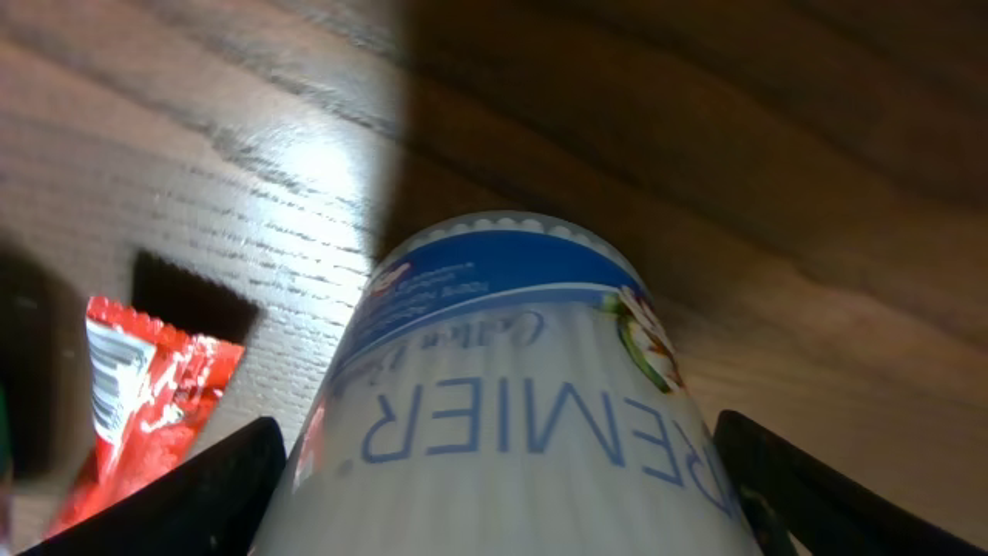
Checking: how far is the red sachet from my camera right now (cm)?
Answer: 11.8 cm.
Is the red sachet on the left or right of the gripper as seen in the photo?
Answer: Left.
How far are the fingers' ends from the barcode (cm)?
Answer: 8.9 cm.
